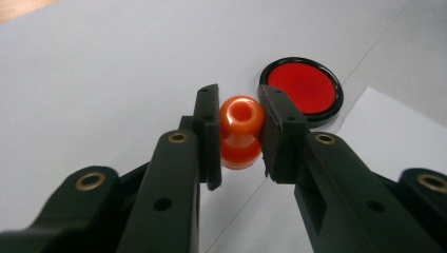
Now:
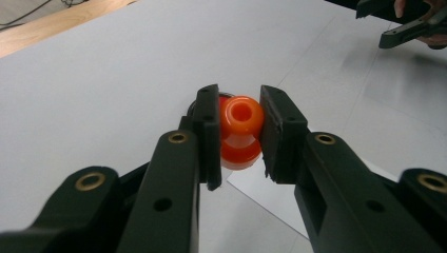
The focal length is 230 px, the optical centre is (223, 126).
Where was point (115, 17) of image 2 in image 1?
out of view
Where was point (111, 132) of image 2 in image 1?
[167, 96]
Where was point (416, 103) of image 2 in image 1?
out of view
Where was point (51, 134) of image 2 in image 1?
[100, 94]
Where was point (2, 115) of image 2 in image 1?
[49, 69]
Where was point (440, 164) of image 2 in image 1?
out of view
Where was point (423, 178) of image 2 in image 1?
on the gripper
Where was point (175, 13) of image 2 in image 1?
out of view
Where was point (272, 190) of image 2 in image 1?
hidden
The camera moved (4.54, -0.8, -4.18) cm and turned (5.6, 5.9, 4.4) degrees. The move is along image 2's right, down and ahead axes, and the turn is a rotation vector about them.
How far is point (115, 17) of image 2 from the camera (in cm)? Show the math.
Same point in image 1: out of view, so can't triangulate
Depth by eye: about 36.1 cm
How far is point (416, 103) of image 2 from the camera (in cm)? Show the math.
Same point in image 1: out of view, so can't triangulate
Depth by eye: about 29.5 cm
